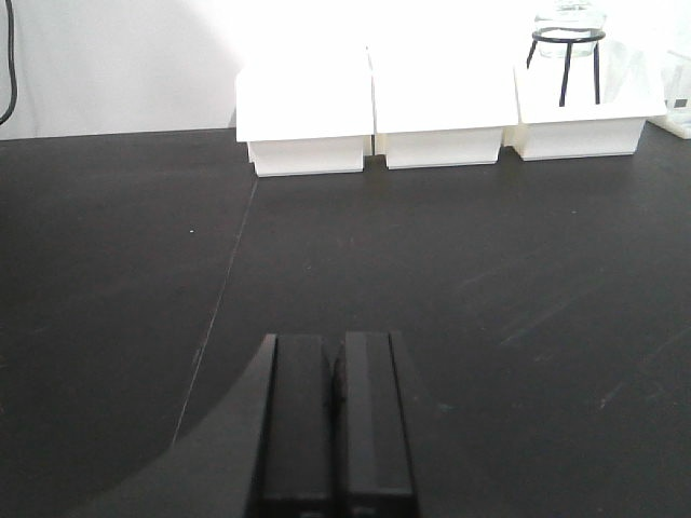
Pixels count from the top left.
the spot at pixel column 245, row 248 distance to camera ... 49.0cm
the spot at pixel column 503, row 101 distance to camera ... 58.8cm
the spot at pixel column 524, row 479 distance to camera ... 26.9cm
the spot at pixel column 106, row 60 distance to camera ... 76.5cm
the spot at pixel column 516, row 237 distance to camera ... 47.6cm
the spot at pixel column 341, row 335 distance to camera ... 37.5cm
viewer distance to the spot at pixel column 191, row 103 ... 79.8cm
Euclidean the spot at pixel column 191, row 103–the spot at pixel column 341, row 335 ... 54.6cm
